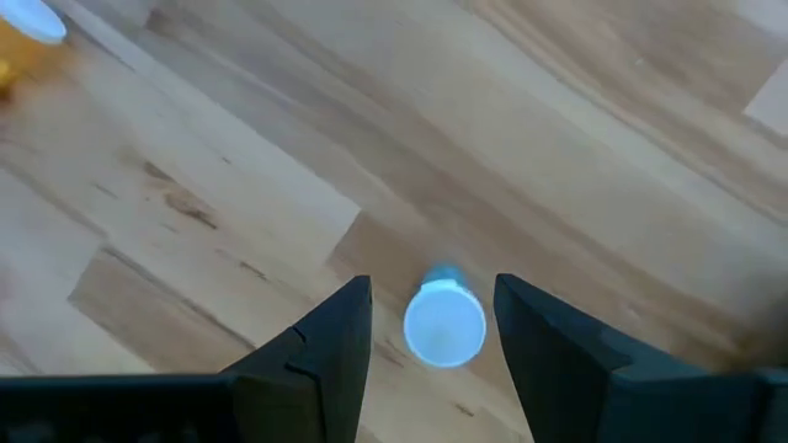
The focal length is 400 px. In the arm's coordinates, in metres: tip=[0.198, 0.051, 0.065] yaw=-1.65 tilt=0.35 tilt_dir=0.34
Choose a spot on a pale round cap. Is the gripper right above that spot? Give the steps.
Pale round cap: pixel (42, 30)
Going straight down, the gripper lands at: (451, 254)
Error right in the image ≈ -0.189 m
Error up in the image ≈ 0.105 m
Image right, in the arm's axes = (cos(yaw), sin(yaw)) = (cos(-1.65), sin(-1.65)) = (-0.079, -0.997)
Image up, in the arm's axes = (-sin(yaw), cos(yaw)) = (0.997, -0.079)
Move = error right · image right + error up · image up = -0.189 · (-0.079, -0.997) + 0.105 · (0.997, -0.079) = (0.120, 0.180) m
Target = tip + move = (0.198, 0.051) + (0.120, 0.180) = (0.318, 0.231) m
Distance to move = √(0.120² + 0.180²) = 0.216 m
Lined up (within 0.02 m)? 0.216 ≥ 0.02, so no
